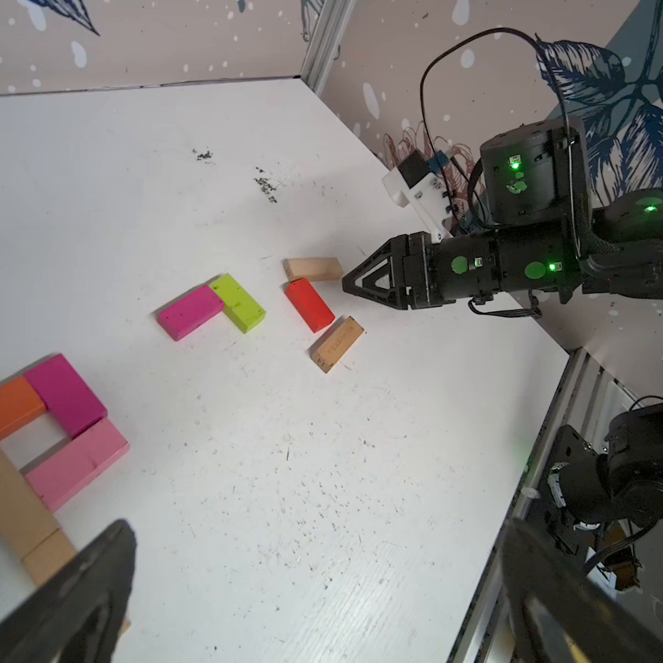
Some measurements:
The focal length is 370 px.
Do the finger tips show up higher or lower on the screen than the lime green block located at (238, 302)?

In the picture, the finger tips appear lower than the lime green block located at (238, 302).

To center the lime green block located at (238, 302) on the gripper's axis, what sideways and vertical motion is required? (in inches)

Aligning the claw with the lime green block located at (238, 302) in gripper coordinates takes 3.2in to the left and 2.8in down.

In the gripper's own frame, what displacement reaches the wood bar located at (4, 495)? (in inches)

In the end effector's own frame, reaching the wood bar located at (4, 495) takes a move of 8.0in to the left, 4.5in down and 4.2in forward.

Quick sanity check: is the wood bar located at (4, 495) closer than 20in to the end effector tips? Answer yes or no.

Yes

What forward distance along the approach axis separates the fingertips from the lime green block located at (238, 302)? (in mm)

The lime green block located at (238, 302) lies ahead of the gripper tips, along the gripper axis, by 299mm.

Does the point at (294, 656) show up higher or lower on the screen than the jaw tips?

In the picture, the point at (294, 656) appears lower than the jaw tips.

